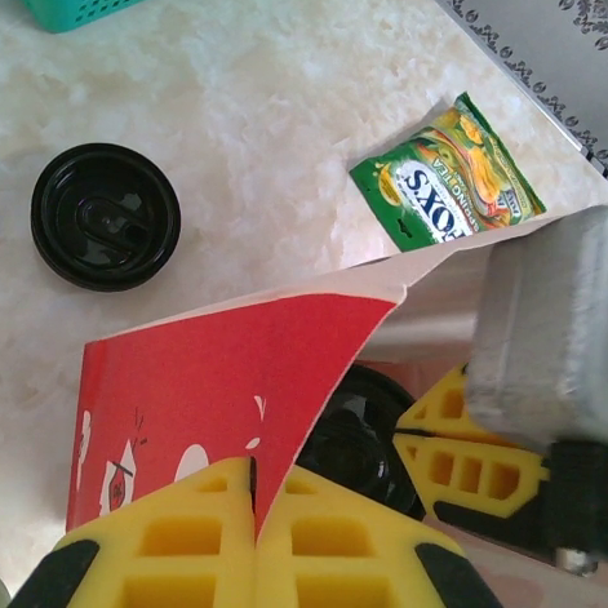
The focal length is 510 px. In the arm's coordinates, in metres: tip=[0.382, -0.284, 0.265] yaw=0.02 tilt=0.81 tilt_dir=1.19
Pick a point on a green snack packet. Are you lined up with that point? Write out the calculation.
Green snack packet: at (449, 185)
Where the gripper would land if lowered vertically: (107, 458)
Gap right in the picture ≈ 0.257 m
Gap up in the picture ≈ 0.220 m
Picture right, in the arm's axes = (cos(yaw), sin(yaw)) = (cos(0.02), sin(0.02)) = (1.000, 0.020)
Picture up, in the arm's axes = (-sin(yaw), cos(yaw)) = (-0.020, 1.000)
Move = gap right * picture right + gap up * picture up = 0.257 * (1.000, 0.020) + 0.220 * (-0.020, 1.000) = (0.253, 0.225) m
Goal = tip + move = (0.382, -0.284) + (0.253, 0.225) = (0.635, -0.059) m
Distance to move = sqrt(0.253^2 + 0.225^2) = 0.339 m
Lined up (within 0.02 m)? 0.339 >= 0.02, so no
